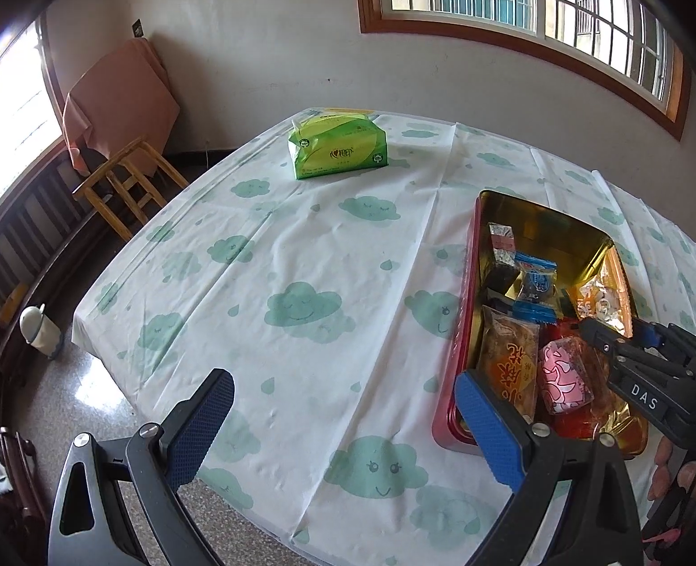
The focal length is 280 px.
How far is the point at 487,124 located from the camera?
0.938m

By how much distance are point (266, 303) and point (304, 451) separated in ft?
0.436

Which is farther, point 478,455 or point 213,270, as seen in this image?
point 213,270

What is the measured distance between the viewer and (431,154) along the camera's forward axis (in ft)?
1.292

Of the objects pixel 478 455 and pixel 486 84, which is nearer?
pixel 478 455

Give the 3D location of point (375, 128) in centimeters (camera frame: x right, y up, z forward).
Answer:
(3.9, 21.6, 34.2)

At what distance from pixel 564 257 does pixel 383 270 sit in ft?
0.719

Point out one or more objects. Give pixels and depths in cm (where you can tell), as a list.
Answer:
- orange snack packet [602,298]
- orange pastry pack [509,361]: 15.0 cm
- cloud-print tablecloth [301,267]: 26.5 cm
- small white bin [36,329]
- wooden chair [132,201]: 76.6 cm
- green tissue pack [337,146]: 34.3 cm

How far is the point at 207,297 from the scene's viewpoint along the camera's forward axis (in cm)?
25.2

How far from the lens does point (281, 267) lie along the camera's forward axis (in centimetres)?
26.6

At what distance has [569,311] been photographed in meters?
0.206

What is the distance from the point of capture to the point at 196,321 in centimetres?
23.5

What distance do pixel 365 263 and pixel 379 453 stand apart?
168 millimetres

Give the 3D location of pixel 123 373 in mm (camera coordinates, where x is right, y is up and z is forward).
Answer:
(-227, -89, 200)

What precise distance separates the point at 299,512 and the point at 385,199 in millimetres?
324

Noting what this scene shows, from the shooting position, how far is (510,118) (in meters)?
0.860

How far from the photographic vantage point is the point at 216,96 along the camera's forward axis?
1357 mm

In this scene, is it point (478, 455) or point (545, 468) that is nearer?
point (545, 468)
